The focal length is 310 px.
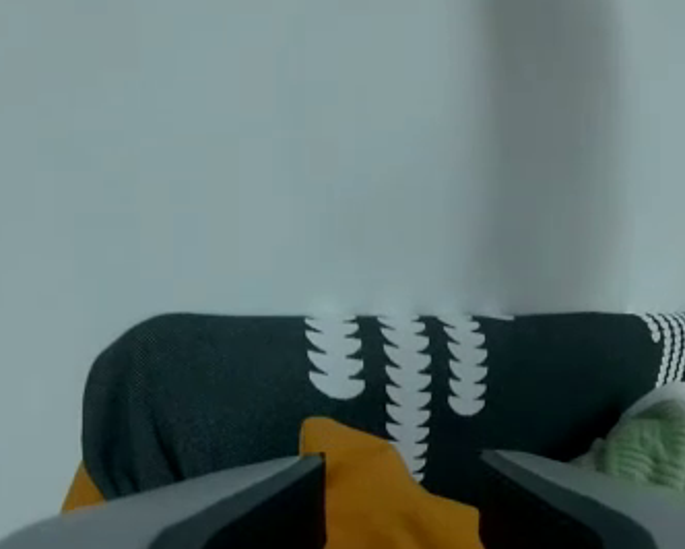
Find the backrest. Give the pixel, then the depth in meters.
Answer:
[219, 382], 0.214 meters

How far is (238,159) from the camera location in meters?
0.23

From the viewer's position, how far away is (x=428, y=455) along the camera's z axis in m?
0.25

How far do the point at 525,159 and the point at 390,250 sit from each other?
0.566ft

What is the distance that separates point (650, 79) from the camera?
10.58 inches

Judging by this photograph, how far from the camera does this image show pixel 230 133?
218 millimetres

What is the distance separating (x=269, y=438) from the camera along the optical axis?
20.3 cm

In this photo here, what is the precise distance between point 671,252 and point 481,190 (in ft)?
1.71

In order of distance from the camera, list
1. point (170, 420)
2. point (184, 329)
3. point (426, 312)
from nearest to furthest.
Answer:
point (170, 420)
point (184, 329)
point (426, 312)

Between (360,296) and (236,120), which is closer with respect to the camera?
(236,120)

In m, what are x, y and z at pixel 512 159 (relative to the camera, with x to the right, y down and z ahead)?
(0.166, -0.120, 0.276)

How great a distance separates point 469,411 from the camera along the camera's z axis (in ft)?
0.84

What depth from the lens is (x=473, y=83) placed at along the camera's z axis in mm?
241

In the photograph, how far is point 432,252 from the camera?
290mm

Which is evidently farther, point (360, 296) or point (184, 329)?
point (360, 296)

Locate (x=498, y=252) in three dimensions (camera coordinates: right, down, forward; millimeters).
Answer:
(167, -26, 309)

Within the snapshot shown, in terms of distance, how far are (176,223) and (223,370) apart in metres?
0.11

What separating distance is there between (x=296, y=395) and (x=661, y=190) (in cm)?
61.1
